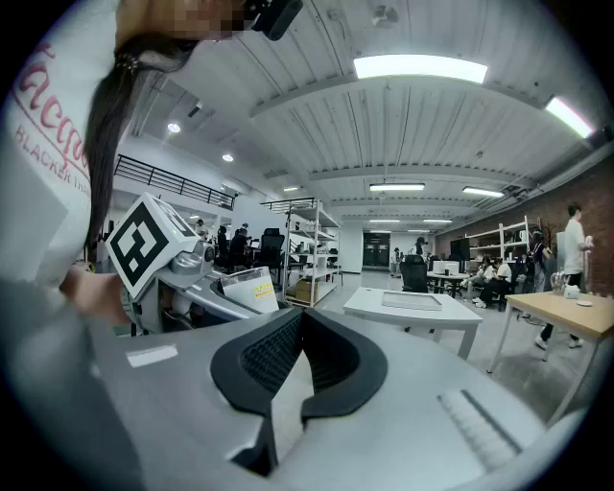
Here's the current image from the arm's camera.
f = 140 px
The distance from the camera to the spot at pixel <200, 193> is 532.8 cm.
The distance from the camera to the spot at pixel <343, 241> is 558.4 cm.
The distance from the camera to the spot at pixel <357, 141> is 181.3 cm.
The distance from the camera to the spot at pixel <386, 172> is 217.8 cm.
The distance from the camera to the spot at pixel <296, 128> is 165.9 cm.
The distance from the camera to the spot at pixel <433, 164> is 188.2 cm.
